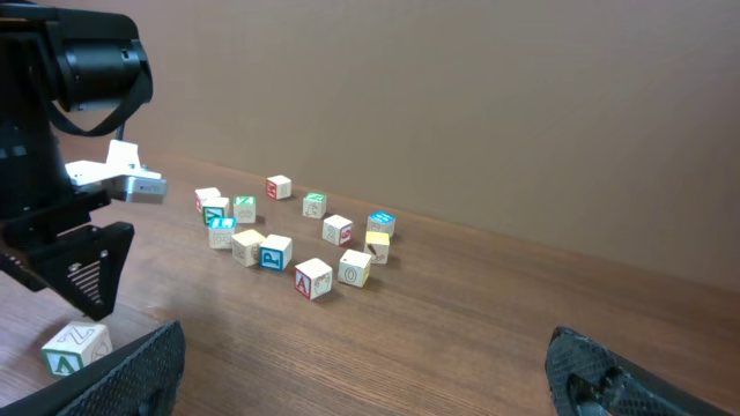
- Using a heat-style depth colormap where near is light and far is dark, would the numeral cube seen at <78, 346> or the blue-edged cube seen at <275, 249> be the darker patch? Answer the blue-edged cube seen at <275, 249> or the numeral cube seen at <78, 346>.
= the blue-edged cube
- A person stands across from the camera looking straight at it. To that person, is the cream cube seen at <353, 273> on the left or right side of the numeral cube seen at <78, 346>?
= left
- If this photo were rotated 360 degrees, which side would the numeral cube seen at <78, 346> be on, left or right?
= left
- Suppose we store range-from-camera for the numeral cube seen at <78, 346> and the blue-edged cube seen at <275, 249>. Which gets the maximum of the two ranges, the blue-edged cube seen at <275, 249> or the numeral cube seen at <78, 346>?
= the blue-edged cube
